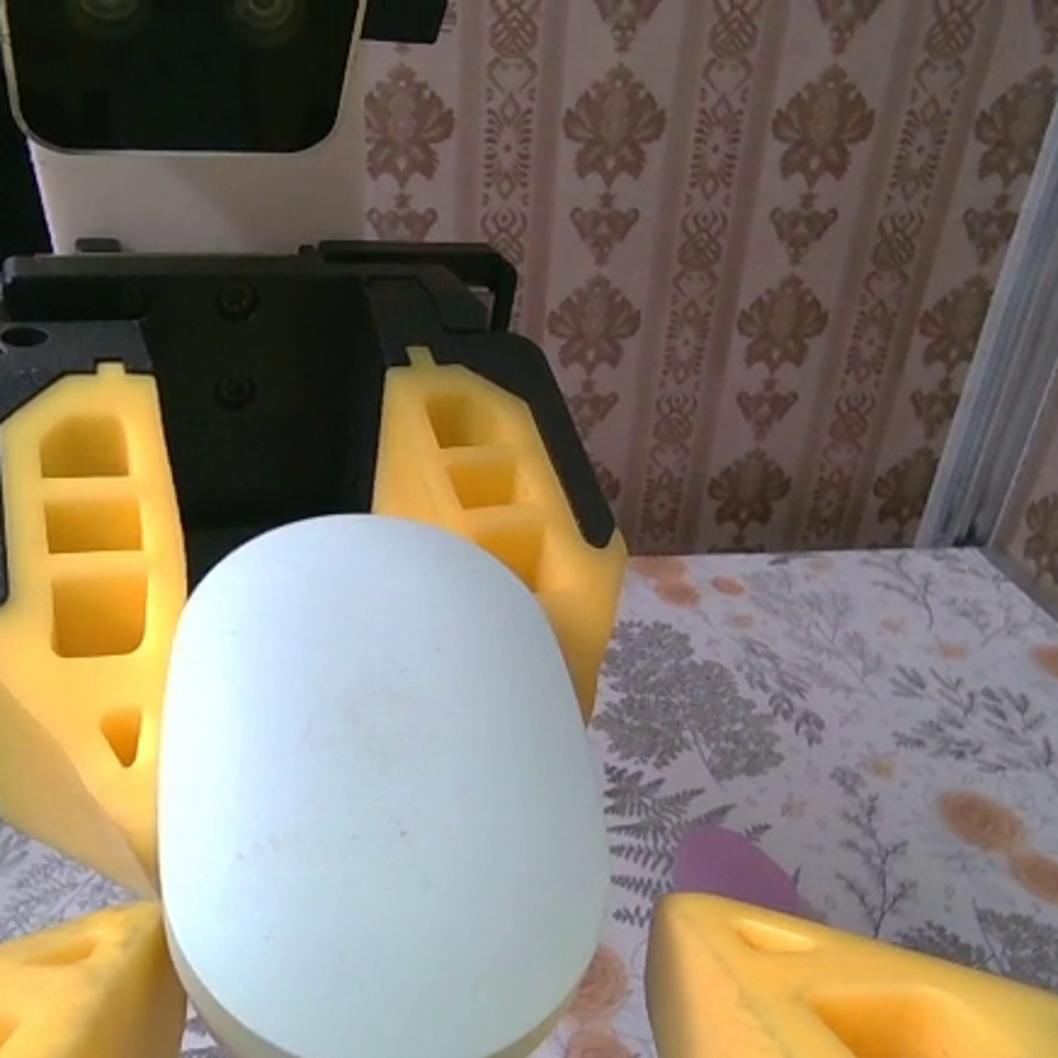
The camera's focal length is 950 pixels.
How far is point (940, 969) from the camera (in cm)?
7.3
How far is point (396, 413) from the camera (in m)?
0.131
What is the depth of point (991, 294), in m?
0.701
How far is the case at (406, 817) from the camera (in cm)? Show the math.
Real size ~ 3.9 cm
Edge pixels: (158, 817), (603, 817)
Size in pixels = 603 - 158 = 445 px
Distance from the camera = focal length * real size / size in pixels = 950 * 3.9 / 445 = 8.3 cm
